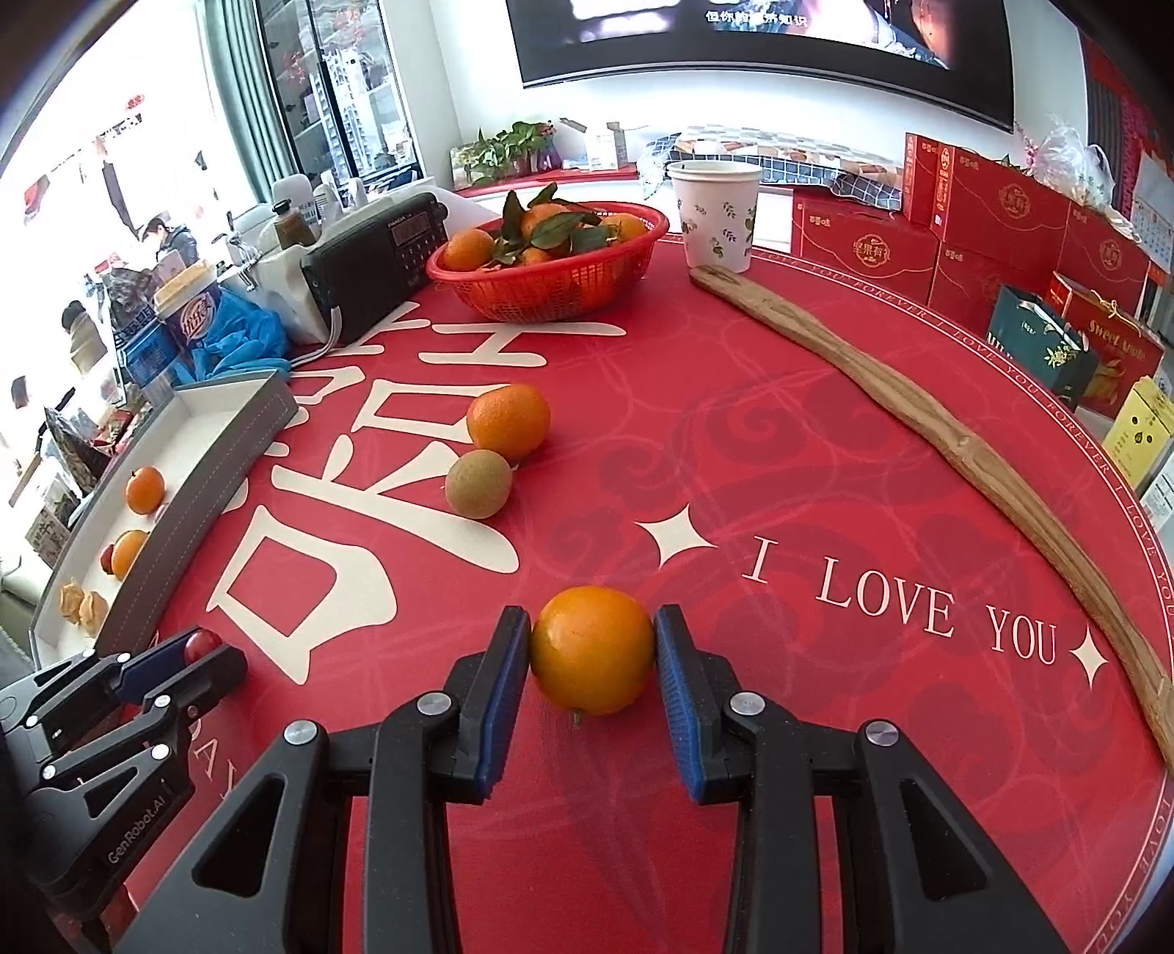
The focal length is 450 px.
Question: Tap the black radio near <368, 266> on its right side, camera view. Does the black radio near <368, 266> end up closer or farther, relative to the long wooden stick near <886, 385>?
1) farther
2) closer
Answer: 1) farther

Question: With the origin at the orange near <593, 647> and x increasing to the right in the image, is the black radio near <368, 266>'s x coordinate positive or negative?
1) positive
2) negative
Answer: 2) negative

Question: If I stand where the camera is, which way do I move my hand to go from the kiwi near <478, 481> to the paper cup near <715, 194>, left or right?
1) right
2) left
Answer: 1) right

Question: To stretch a string straight from the camera to one object, which needs the longer string, the black radio near <368, 266> or the kiwi near <478, 481>?
1) the black radio
2) the kiwi
Answer: 1) the black radio

Question: Would the kiwi near <478, 481> need a longer hook than the black radio near <368, 266> to pull it in to the camera?
1) yes
2) no
Answer: 2) no

Question: If you stood where the camera is, facing the same way, which way, left or right, would you turn your head to look straight at the long wooden stick near <886, 385>?
1) right
2) left
Answer: 1) right

